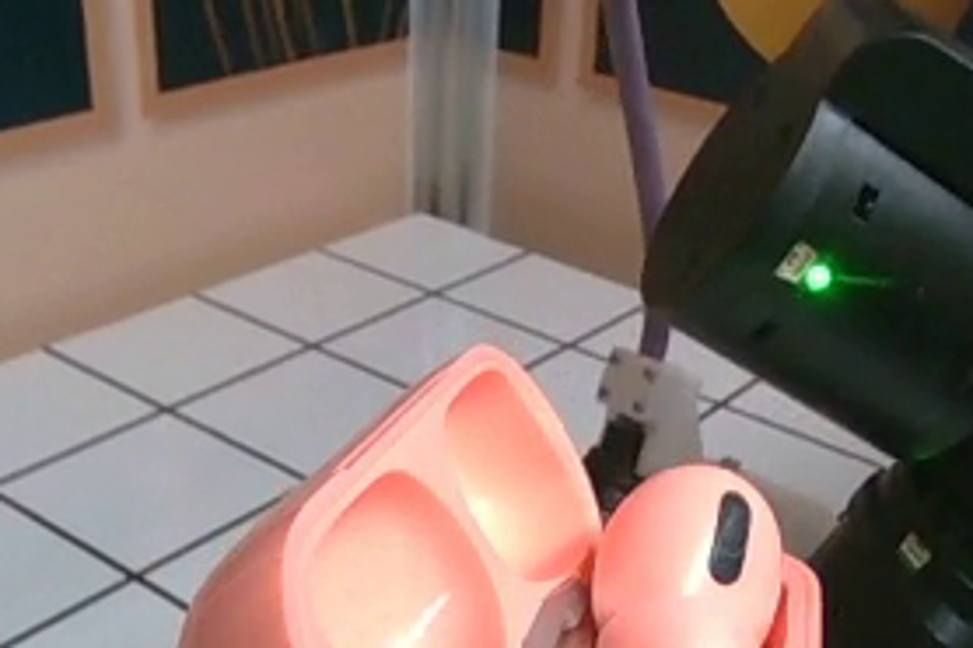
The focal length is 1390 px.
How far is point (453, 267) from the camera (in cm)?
86.5
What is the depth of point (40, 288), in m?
0.731
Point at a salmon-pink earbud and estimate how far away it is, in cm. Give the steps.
Position in the image: (684, 583)
Edges: (593, 577), (778, 577)
Size in pixels = 778 - 593 = 185 px
Physical size ~ 1.4 cm
Distance from the camera = focal length * physical size / size in pixels = 1390 * 1.4 / 185 = 10.5 cm
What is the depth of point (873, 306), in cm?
23.6
